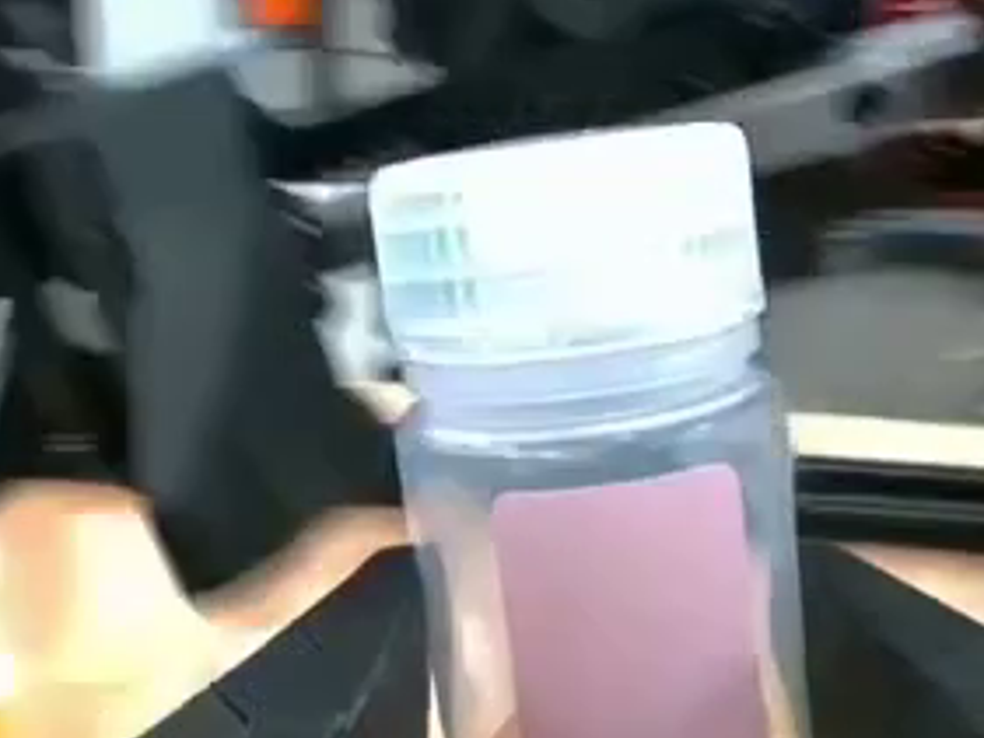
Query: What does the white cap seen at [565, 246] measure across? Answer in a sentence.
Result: To fit around the white cap seen at [565, 246], the fingers should spread 0.7 in.
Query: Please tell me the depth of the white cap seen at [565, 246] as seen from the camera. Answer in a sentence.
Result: Looking through the camera, the white cap seen at [565, 246] is about 3.4 in away.
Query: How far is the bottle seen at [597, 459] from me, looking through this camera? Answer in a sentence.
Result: Looking through the camera, the bottle seen at [597, 459] is about 3.5 in away.
